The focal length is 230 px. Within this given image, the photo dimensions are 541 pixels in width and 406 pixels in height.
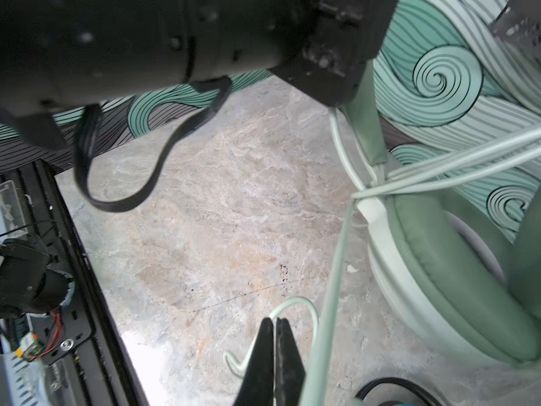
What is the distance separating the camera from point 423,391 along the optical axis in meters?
0.368

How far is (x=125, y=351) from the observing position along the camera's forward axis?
0.385 m

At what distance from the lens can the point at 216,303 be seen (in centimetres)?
42.3

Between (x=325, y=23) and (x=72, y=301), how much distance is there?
0.529 metres

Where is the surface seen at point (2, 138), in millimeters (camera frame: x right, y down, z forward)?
(-548, -123, 474)

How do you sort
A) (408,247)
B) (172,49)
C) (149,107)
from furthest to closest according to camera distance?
(149,107), (408,247), (172,49)

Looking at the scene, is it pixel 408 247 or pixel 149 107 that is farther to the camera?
pixel 149 107

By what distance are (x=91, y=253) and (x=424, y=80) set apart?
772 mm

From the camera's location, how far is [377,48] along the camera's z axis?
9.3 cm

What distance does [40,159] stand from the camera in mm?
537

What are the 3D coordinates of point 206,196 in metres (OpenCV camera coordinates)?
(-0.145, -0.015, 0.524)

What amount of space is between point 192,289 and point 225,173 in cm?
25.5

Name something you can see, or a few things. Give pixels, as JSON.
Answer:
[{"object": "headband", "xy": [367, 129]}]

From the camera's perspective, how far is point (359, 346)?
1.329 ft

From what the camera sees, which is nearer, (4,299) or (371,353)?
(4,299)

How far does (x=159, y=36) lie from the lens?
0.063 meters

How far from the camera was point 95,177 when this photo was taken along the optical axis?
52.8 centimetres

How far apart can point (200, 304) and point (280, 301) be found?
5.82 inches
